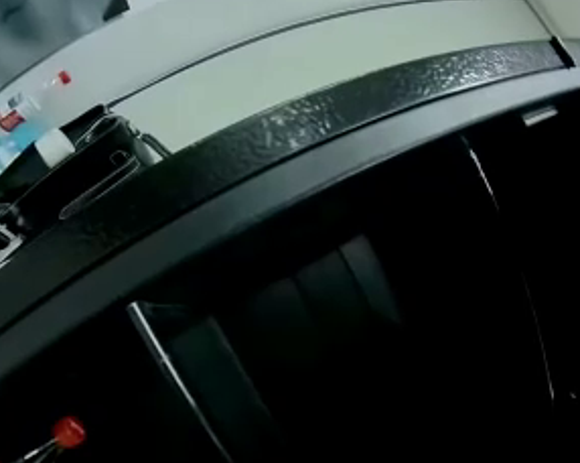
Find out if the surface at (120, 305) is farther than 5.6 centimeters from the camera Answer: yes
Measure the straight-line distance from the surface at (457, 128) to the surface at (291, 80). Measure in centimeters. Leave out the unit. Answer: 87.9
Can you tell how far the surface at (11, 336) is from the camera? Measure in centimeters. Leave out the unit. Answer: 7.6
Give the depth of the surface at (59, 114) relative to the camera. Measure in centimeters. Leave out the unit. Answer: 69.6
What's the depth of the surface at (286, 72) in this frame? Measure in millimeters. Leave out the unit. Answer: 911
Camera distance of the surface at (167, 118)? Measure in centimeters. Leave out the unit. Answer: 81.9
